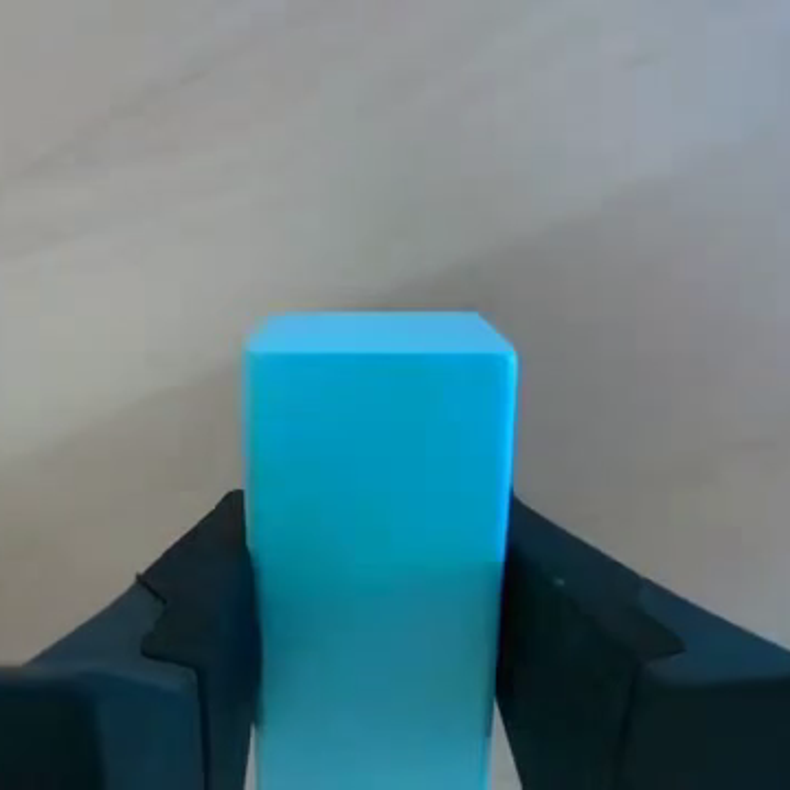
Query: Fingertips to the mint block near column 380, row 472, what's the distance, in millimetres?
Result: Roughly 34 mm.
